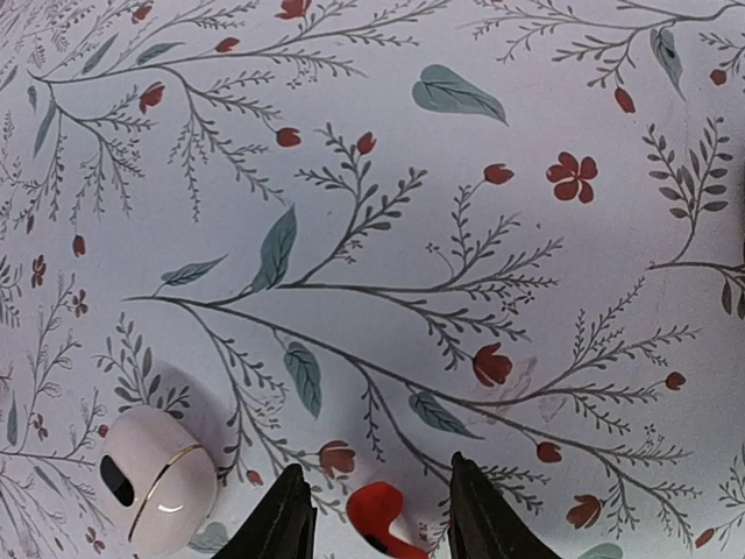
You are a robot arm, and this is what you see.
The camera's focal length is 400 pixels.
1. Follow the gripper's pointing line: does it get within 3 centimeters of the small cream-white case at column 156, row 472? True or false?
false
